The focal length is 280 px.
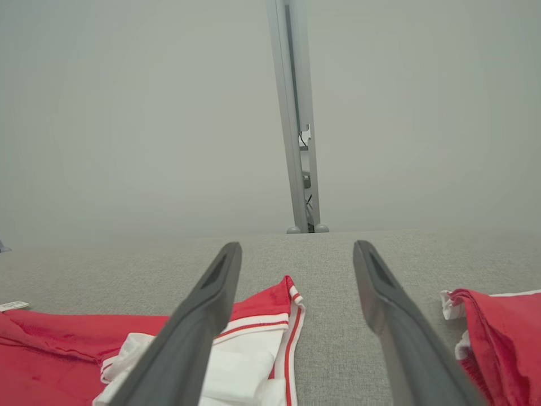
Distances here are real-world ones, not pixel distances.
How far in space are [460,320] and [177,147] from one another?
70.6cm

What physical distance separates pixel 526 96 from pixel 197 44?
0.731 meters

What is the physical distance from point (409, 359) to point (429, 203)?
71.4cm

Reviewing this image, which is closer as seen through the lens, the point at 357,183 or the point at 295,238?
the point at 295,238

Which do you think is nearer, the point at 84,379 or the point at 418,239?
the point at 84,379

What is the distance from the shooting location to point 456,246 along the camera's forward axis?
1.113ft

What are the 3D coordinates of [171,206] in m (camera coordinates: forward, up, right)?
(0.802, -0.010, -0.276)

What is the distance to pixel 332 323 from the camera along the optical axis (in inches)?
10.08

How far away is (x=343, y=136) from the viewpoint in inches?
26.13

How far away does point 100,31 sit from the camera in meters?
0.685

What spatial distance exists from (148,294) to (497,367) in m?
0.356

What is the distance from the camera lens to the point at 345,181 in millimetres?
696

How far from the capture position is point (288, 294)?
0.869 ft

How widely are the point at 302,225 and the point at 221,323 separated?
0.686 meters

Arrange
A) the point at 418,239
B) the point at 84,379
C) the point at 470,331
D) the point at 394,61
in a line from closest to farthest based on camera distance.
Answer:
the point at 470,331 < the point at 84,379 < the point at 418,239 < the point at 394,61

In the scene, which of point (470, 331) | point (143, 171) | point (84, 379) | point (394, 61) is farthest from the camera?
point (143, 171)

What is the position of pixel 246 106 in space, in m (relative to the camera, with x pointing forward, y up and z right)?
(0.692, 0.231, -0.057)

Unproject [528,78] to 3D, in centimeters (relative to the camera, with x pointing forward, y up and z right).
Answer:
(54.1, 26.4, 53.9)

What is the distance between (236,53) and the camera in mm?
660

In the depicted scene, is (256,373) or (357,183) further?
(357,183)

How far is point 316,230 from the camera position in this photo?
2.475 feet

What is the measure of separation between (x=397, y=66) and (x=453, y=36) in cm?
12.1

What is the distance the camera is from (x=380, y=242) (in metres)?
0.378
